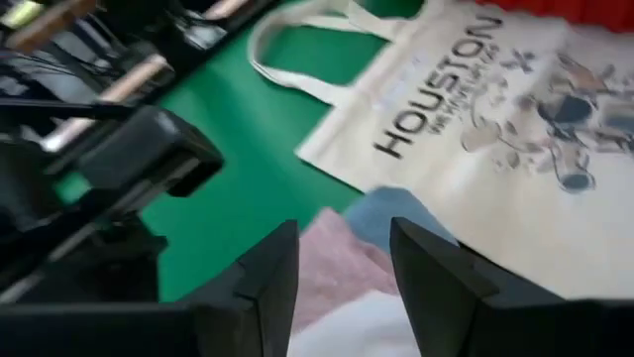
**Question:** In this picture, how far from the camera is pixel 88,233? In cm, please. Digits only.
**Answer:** 11.6

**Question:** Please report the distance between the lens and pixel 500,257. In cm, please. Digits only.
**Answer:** 22.5

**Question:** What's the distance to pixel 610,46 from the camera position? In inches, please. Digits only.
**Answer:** 10.9

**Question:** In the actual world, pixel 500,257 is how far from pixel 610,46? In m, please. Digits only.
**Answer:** 0.219

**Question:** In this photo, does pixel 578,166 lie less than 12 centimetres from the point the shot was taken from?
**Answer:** No.

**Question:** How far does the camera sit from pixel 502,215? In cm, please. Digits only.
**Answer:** 23.9

